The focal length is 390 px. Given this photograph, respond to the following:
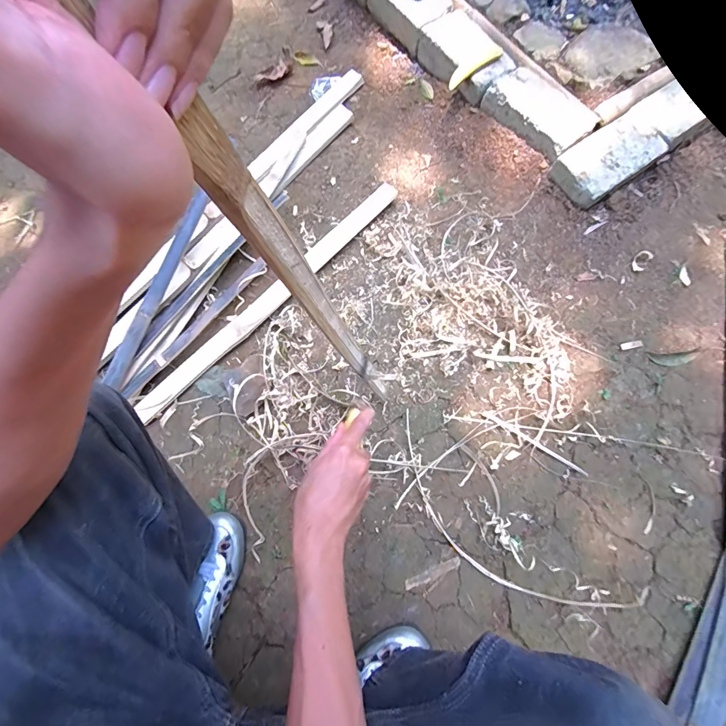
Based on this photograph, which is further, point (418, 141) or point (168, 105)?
point (418, 141)

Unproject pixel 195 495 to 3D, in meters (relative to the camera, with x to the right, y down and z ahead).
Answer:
(-0.277, 0.220, 0.649)

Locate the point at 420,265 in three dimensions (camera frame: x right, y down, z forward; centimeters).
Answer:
(10.3, -17.4, 69.9)

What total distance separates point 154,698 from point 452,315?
62.1 cm

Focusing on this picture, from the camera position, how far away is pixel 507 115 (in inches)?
31.24

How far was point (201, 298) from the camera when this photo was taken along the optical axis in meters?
0.738

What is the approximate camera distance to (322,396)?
67.3cm

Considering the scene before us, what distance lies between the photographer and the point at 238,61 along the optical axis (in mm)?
953

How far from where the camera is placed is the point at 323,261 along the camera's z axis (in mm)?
754

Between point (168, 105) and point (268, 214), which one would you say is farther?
point (268, 214)

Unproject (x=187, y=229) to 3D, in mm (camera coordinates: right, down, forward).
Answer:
(-334, -255, 747)

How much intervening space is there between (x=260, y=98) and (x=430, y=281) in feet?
2.070

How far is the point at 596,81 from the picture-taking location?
82.4 centimetres

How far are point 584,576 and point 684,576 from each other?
0.471 feet

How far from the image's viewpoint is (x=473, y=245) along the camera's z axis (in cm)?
72.9

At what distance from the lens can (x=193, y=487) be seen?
0.652m

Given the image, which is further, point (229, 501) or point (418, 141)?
point (418, 141)

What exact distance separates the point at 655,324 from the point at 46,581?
0.883 metres

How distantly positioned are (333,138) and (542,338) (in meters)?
0.616

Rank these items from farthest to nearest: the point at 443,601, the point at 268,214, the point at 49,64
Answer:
the point at 443,601
the point at 268,214
the point at 49,64

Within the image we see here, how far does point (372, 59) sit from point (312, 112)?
0.226m

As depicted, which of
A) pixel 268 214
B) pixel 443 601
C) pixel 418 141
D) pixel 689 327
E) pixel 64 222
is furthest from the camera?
pixel 418 141

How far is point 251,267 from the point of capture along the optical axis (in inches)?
29.25
